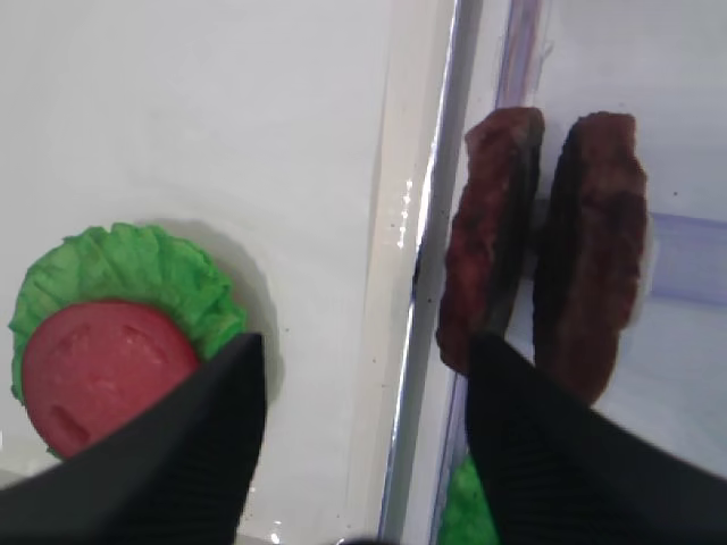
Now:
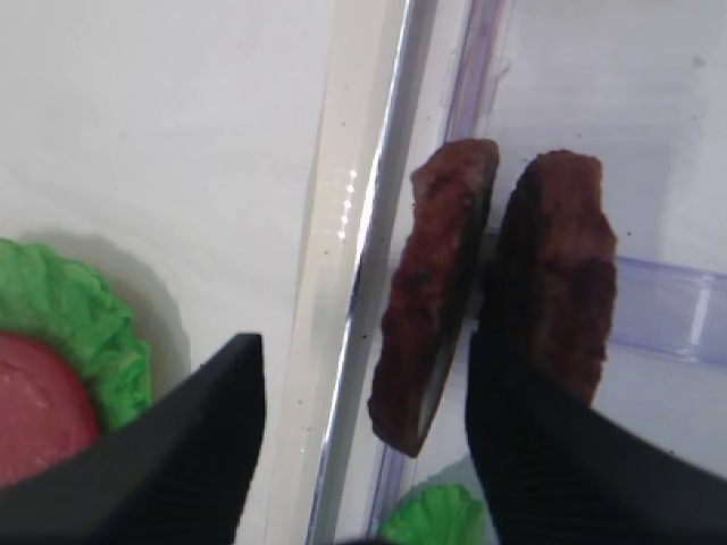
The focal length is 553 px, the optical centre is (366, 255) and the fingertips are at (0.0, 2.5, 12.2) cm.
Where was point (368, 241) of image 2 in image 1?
[430, 214]
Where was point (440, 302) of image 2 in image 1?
[495, 236]
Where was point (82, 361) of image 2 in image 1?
[189, 325]
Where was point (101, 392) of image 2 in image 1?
[206, 351]
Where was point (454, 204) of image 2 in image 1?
[503, 155]
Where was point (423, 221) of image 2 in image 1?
[476, 171]
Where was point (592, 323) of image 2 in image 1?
[625, 244]
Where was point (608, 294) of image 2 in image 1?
[639, 222]
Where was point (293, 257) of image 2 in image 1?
[363, 231]
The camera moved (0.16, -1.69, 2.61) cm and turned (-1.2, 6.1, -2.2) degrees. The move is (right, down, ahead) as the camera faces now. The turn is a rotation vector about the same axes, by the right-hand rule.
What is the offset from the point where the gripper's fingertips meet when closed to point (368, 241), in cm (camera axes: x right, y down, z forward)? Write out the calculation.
Same point in image 1: (430, 214)
Lens distortion: small
With the camera's turn undone = (430, 214) rotated by (1.2, -6.1, 2.2) degrees = (373, 204)
Parallax in y = 204 − 241 = -37 px
Pixels from centre = 204 − 255 = -51 px
Depth = (focal length × move down − pixels from centre × move ahead) ÷ parallax = (553 × (-1.69) − (-51) × 2.61) ÷ (-37) = (-934.57 − (-133.11)) ÷ (-37) = -801.46 ÷ (-37) = 21.7 cm
Right of the camera = (x − centre x) × depth ÷ focal length = (368 − 366) × 21.7 ÷ 553 = 0.1 cm
Down from the camera = (y − centre y) × depth ÷ focal length = (241 − 255) × 21.7 ÷ 553 = -0.5 cm
From the fingertips = (right, down, depth) − fingertips = (0.1, -0.5, 21.7) − (0.0, 2.5, 12.2) = (0.1, -3.0, 9.5) cm
Is that point where the fingertips would close? no
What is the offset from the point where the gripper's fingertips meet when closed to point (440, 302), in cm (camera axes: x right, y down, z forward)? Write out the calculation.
Same point in image 1: (495, 236)
Lens distortion: small
With the camera's turn undone = (495, 236) rotated by (1.2, -6.1, 2.2) degrees = (435, 229)
Parallax in y = 229 − 302 = -73 px
Pixels from centre = 229 − 255 = -26 px
Depth = (focal length × move down − pixels from centre × move ahead) ÷ parallax = (553 × (-1.69) − (-26) × 2.61) ÷ (-73) = (-934.57 − (-67.86)) ÷ (-73) = -866.71 ÷ (-73) = 11.9 cm
Right of the camera = (x − centre x) × depth ÷ focal length = (440 − 366) × 11.9 ÷ 553 = 1.6 cm
Down from the camera = (y − centre y) × depth ÷ focal length = (302 − 255) × 11.9 ÷ 553 = 1.0 cm
From the fingertips = (right, down, depth) − fingertips = (1.6, 1.0, 11.9) − (0.0, 2.5, 12.2) = (1.6, -1.5, -0.3) cm
Is that point where the fingertips would close? maybe
